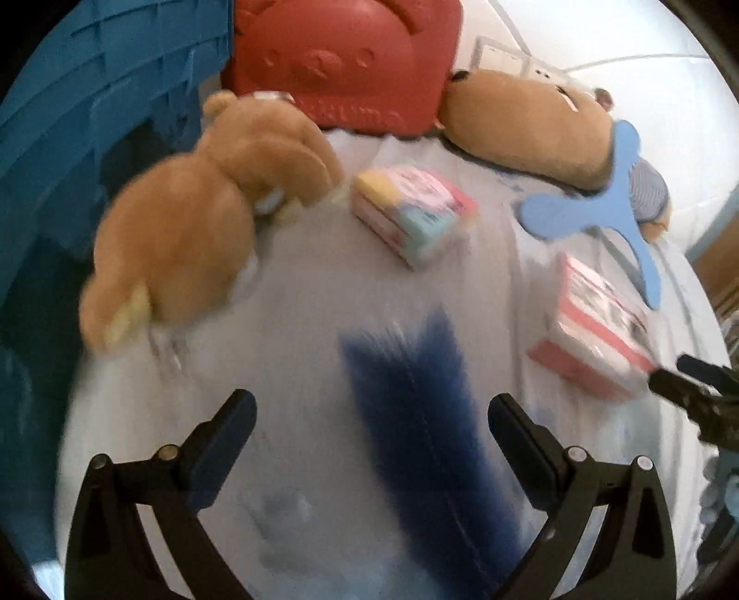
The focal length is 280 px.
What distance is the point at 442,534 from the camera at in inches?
4.9in.
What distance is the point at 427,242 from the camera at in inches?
7.5in.
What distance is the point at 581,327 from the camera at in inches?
6.1in.
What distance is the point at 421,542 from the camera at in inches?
4.8in.
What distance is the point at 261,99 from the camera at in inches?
5.6in.
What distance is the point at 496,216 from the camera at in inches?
10.5in.
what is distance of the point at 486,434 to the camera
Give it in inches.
6.2in.
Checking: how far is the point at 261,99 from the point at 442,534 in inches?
11.7in.
